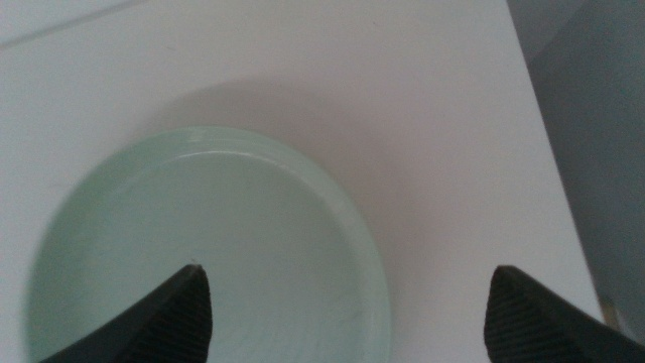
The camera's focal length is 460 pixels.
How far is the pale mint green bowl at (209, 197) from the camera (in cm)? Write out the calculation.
Actual size ≈ 17.8 cm
Opposite edges: (42, 245), (373, 245)
Apparent size = 373 - 42 = 331 px
Distance from the camera = focal length * actual size / apparent size = 460 * 17.8 / 331 = 24.7 cm
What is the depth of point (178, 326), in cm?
9.8
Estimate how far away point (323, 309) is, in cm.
22.5
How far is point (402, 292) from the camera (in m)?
0.219
